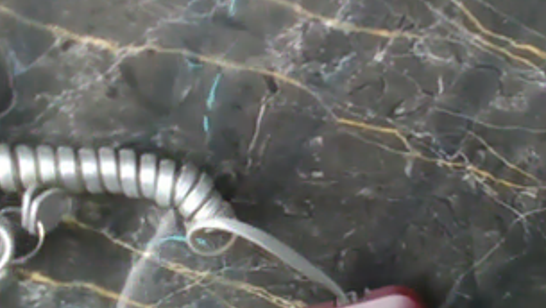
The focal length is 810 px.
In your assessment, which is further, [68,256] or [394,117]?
[68,256]

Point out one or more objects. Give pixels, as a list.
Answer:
- curly cord (52, 171)

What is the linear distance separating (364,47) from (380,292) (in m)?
0.073

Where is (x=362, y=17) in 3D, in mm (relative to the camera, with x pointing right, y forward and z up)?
(24, 219, 37)

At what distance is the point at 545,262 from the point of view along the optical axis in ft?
0.807

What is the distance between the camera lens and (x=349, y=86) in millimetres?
227

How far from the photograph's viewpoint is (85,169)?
234 millimetres

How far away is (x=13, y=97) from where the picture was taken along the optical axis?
238 millimetres

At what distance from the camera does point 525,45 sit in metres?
0.217

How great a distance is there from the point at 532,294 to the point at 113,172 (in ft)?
0.440

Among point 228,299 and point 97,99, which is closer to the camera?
point 97,99

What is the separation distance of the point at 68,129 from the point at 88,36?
2.9 cm

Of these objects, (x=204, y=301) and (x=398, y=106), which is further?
(x=204, y=301)

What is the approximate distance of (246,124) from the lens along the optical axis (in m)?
0.235

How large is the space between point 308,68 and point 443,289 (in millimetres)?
85

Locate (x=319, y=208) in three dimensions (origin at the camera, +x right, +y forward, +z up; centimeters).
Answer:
(1.4, 24.5, -1.7)

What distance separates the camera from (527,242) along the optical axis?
9.60 inches

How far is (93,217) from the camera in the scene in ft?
0.828
